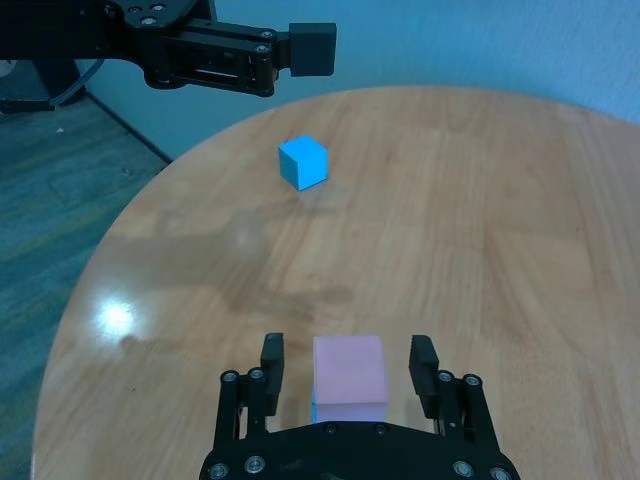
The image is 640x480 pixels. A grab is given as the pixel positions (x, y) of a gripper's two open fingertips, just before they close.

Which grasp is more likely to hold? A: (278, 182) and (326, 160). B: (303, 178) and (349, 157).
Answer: A

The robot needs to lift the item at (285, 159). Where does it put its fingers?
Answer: [[277, 193], [333, 156]]

